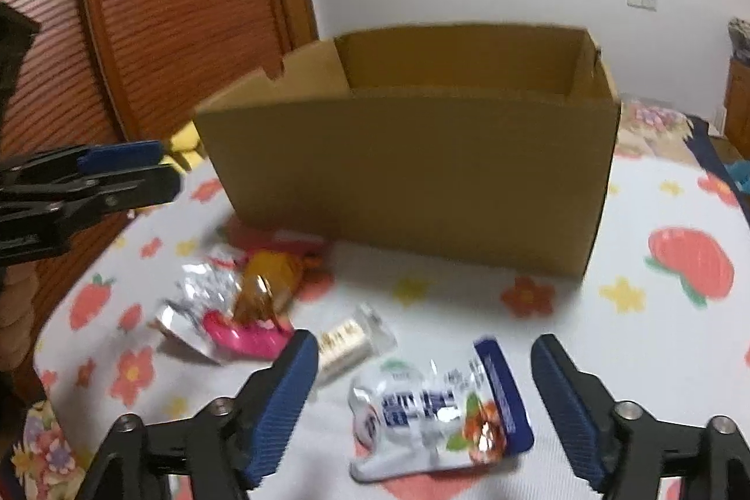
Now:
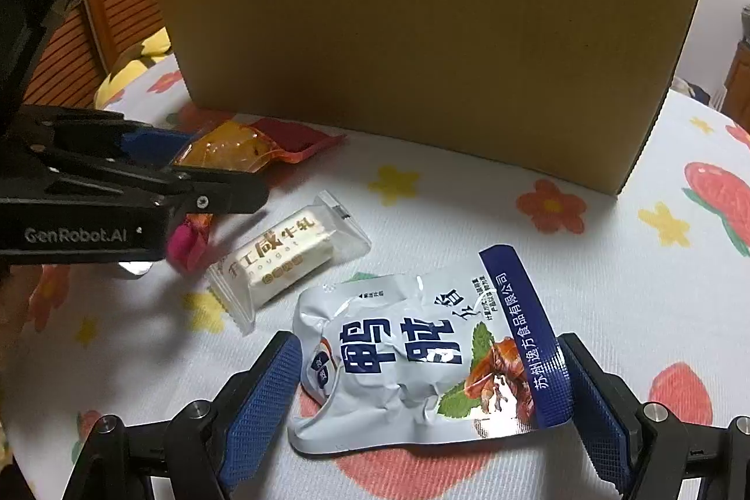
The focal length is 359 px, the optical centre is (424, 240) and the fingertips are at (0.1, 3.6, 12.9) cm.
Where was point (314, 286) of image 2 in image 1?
[360, 372]
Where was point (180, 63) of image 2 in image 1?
[223, 183]
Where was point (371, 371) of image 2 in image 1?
[402, 425]
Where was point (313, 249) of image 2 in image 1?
[356, 345]
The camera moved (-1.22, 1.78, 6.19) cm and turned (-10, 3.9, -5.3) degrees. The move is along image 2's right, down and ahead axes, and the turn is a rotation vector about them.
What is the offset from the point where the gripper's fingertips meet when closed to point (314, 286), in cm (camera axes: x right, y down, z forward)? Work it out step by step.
In image 1: (360, 372)
Lens distortion: too large to triangulate
Depth by eye: about 12.5 cm
Right of the camera: about -4.0 cm
Down from the camera: about 1.7 cm
From the fingertips = (right, down, depth) - fingertips = (-4.0, 1.7, 12.5) - (0.1, 3.6, 12.9) = (-4.1, -1.9, -0.4) cm
Between the fingers? no
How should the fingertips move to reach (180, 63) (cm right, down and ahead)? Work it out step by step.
In image 1: (223, 183)
Lens distortion: too large to triangulate
Depth by eye: about 19.4 cm
Right of the camera: about -17.9 cm
Down from the camera: about -13.0 cm
From the fingertips = (right, down, depth) - fingertips = (-17.9, -13.0, 19.4) - (0.1, 3.6, 12.9) = (-18.0, -16.6, 6.5) cm
Between the fingers? no
